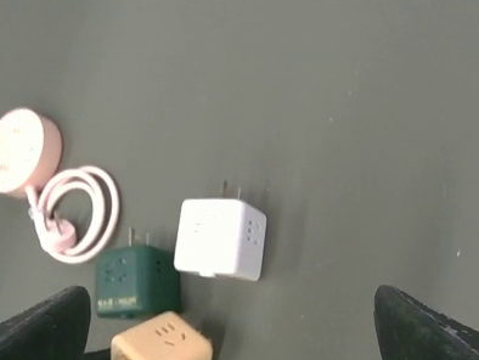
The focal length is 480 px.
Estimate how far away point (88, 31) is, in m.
0.576
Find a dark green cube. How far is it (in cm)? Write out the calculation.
Location: (139, 282)
Opposite edges: (96, 284), (179, 277)
Apparent span = sqrt((179 - 96)^2 + (284 - 277)^2) = 83 px
Real span: about 7.2 cm
Depth = focal length * real span / apparent span = 480 * 7.2 / 83 = 41.6 cm
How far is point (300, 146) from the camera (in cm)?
41.7
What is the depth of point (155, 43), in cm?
52.2
